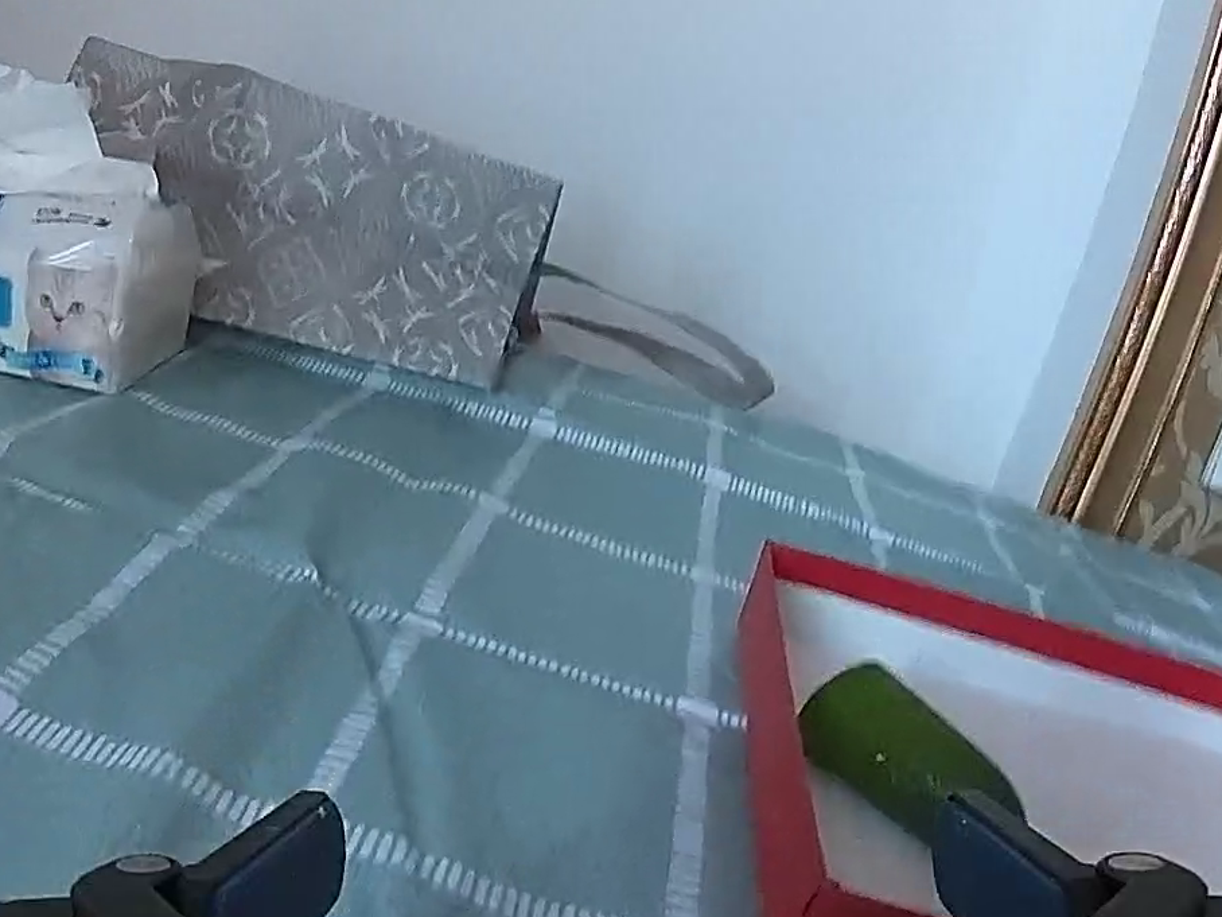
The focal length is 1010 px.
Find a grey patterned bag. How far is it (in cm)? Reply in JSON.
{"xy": [355, 234], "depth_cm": 49.2}
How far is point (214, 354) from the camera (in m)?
0.470
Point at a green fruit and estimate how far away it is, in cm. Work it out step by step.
Pixel: (871, 733)
Edges: (872, 804), (947, 720)
Apparent span = sqrt((947 - 872)^2 + (804 - 720)^2) = 113 px
Real span: about 3.2 cm
Depth = focal length * real span / apparent span = 1010 * 3.2 / 113 = 28.6 cm
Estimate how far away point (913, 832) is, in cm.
27.6
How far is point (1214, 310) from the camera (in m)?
0.684
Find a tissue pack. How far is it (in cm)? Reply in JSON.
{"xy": [63, 288], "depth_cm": 35.9}
